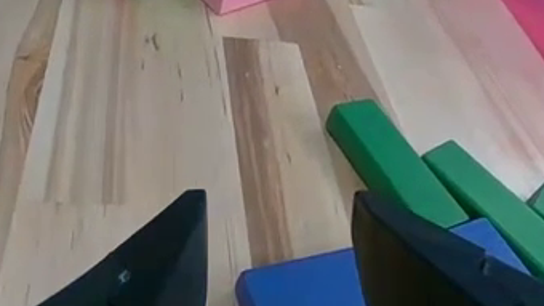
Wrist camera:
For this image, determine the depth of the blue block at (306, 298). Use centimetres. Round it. 18 centimetres
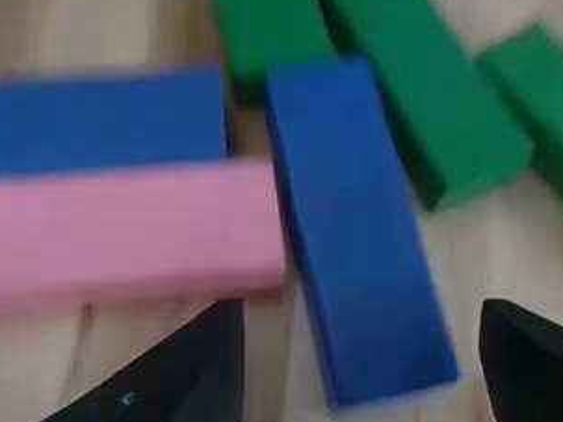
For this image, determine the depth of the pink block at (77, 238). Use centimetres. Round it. 12 centimetres
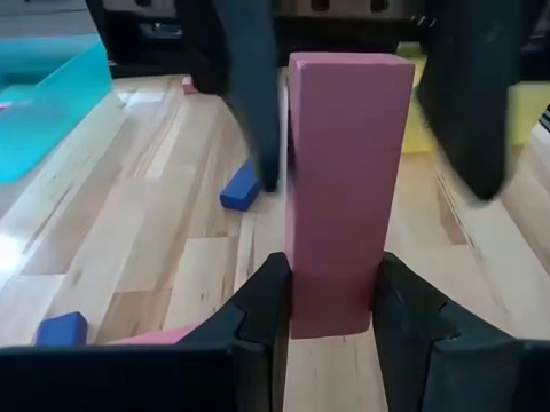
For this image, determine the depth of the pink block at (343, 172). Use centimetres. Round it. 8 centimetres
